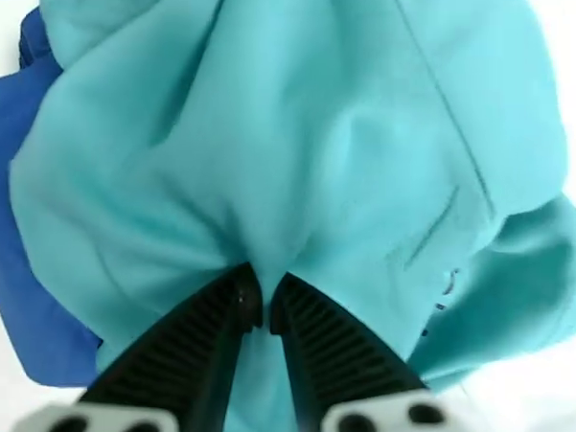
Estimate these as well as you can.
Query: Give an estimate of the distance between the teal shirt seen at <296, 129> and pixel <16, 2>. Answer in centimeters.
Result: They're about 19.4 cm apart.
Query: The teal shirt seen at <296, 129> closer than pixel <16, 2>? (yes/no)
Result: yes
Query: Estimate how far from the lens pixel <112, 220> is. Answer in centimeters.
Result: Close to 13.8 cm.
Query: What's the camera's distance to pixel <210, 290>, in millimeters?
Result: I'd say 118 mm.
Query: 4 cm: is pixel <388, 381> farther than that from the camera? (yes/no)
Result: yes
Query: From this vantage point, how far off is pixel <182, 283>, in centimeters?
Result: Approximately 14.3 cm.
